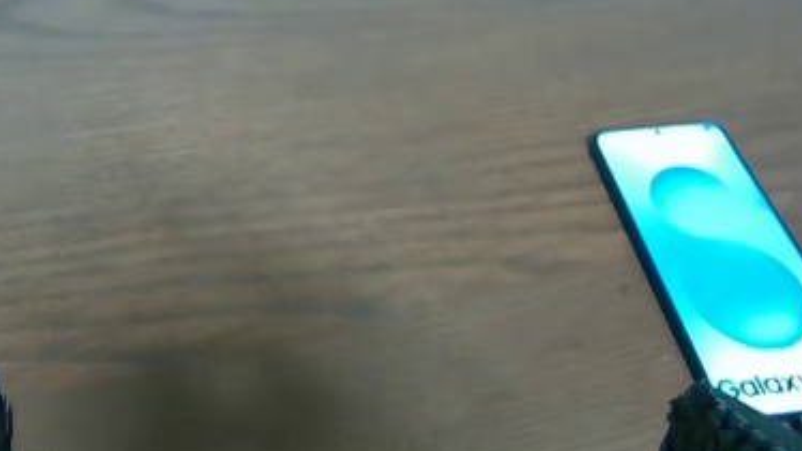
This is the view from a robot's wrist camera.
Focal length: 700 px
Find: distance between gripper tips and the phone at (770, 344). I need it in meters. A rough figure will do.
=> 0.27 m.
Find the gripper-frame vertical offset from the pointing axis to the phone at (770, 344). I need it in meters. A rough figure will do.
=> 0.12 m down.
